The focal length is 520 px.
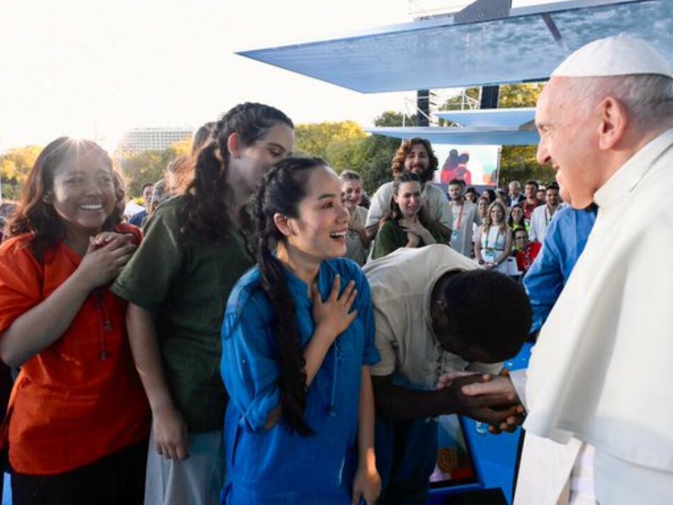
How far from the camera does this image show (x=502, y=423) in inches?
80.7

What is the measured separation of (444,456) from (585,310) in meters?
1.96

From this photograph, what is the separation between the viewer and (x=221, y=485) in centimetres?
200

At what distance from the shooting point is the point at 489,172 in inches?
854

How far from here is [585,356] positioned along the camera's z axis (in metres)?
1.34

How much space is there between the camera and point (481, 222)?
908 cm

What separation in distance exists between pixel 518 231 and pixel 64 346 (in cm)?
893

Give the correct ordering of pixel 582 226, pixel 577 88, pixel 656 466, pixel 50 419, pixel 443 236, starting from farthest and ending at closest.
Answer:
pixel 443 236, pixel 582 226, pixel 50 419, pixel 577 88, pixel 656 466

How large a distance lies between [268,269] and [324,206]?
291mm

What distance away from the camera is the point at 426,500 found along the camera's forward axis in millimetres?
2539

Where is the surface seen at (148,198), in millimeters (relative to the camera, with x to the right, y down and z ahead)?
(-2892, -838, 7915)

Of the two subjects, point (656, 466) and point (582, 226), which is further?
point (582, 226)

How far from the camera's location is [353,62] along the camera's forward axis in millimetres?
6410

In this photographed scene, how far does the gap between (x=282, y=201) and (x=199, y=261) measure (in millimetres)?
383

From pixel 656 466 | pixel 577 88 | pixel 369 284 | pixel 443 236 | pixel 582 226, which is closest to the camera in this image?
pixel 656 466

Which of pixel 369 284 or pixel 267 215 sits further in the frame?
pixel 369 284

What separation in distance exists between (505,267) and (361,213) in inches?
138

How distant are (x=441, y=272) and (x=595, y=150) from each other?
821mm

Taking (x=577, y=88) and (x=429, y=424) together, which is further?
(x=429, y=424)

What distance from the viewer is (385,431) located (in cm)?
227

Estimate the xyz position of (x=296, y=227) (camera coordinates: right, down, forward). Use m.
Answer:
(-0.14, -0.09, 1.79)

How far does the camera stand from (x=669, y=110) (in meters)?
1.46

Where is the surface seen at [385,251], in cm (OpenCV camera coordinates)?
(39, -1, 410)
